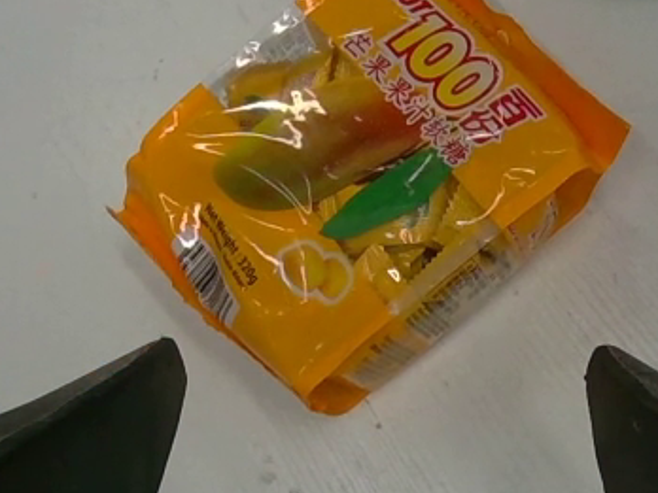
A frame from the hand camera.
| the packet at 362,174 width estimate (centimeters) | 17.1 |
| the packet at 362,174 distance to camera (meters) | 0.284 |
